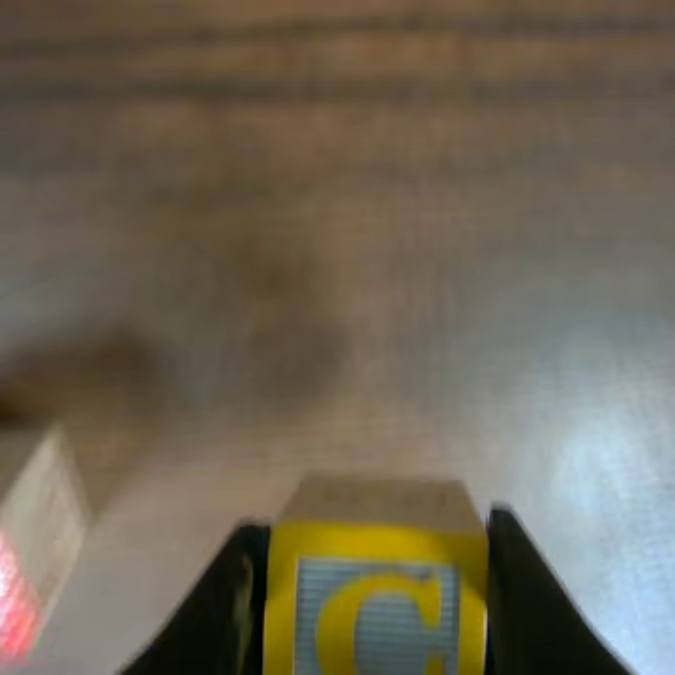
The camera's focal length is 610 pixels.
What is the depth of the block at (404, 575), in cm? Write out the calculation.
Physical size: about 2.9 cm
Endpoints: (269, 575), (486, 575)
Size in the image = 486 - 269 = 217 px
Depth = focal length * physical size / size in the image = 610 * 2.9 / 217 = 8.2 cm
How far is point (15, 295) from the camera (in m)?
0.12
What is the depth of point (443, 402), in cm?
13.6
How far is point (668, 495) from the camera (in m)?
0.15
